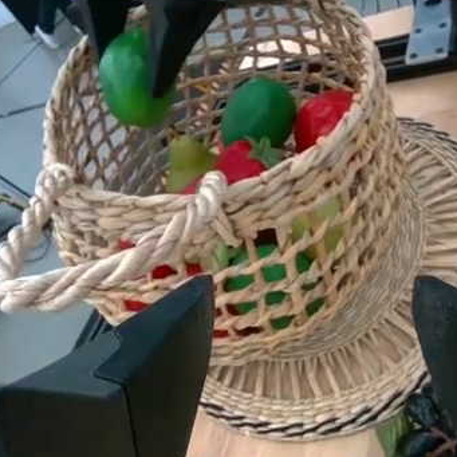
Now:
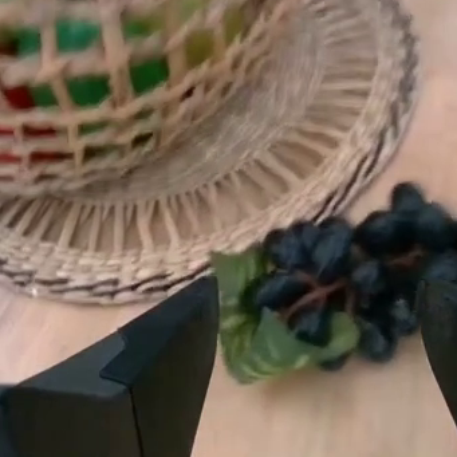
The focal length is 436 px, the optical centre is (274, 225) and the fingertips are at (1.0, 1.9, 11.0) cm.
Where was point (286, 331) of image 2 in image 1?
out of view
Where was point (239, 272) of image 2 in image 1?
[392, 432]
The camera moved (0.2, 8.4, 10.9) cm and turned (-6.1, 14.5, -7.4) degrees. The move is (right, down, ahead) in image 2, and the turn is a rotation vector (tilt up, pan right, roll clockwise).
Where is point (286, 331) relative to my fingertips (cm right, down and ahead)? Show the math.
Match in image 1: out of view, so can't triangulate
Estimated depth ≈ 16.1 cm
Right of the camera = (x − centre x) × depth / focal length = (286 − 274) × 16.1 / 436 = 0.4 cm
Down from the camera = (y − centre y) × depth / focal length = (331 − 225) × 16.1 / 436 = 3.9 cm
Offset = (right, down, depth) − fingertips = (0.4, 3.9, 16.1) − (1.0, 1.9, 11.0) = (-0.6, 2.0, 5.1) cm
If I closed now, would that point be between the fingertips? no
